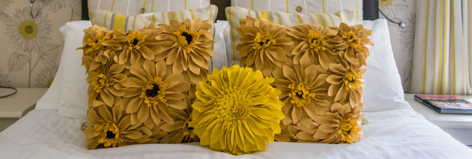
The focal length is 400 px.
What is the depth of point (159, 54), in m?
1.296
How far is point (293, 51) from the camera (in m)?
1.310
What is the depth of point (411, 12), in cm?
214.0
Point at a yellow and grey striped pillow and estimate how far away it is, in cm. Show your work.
Position in the image: (150, 18)
Opposite edges: (92, 21), (215, 14)
Span in pixels = √((215 - 92)² + (21 - 14)²) = 123 px
Actual span ≈ 44.2 cm
Depth = focal length × actual span / span in pixels = 400 × 44.2 / 123 = 143.7 cm
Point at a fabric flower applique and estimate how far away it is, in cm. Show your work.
Position in the image: (237, 111)
Opposite edges: (192, 119), (282, 102)
Span in pixels = √((282 - 192)² + (119 - 102)²) = 92 px
Actual span ≈ 27.7 cm
Depth = focal length × actual span / span in pixels = 400 × 27.7 / 92 = 120.4 cm
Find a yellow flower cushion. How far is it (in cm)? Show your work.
Position in the image: (310, 76)
Opposite edges: (249, 16), (361, 137)
Span in pixels = √((361 - 249)² + (137 - 16)²) = 165 px
Actual span ≈ 53.7 cm
Depth = focal length × actual span / span in pixels = 400 × 53.7 / 165 = 130.2 cm
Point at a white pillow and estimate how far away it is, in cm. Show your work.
Position in the image: (76, 73)
Opposite edges: (38, 101), (223, 37)
Span in pixels = √((223 - 38)² + (101 - 37)²) = 196 px
Actual span ≈ 78.2 cm
Depth = focal length × actual span / span in pixels = 400 × 78.2 / 196 = 159.6 cm
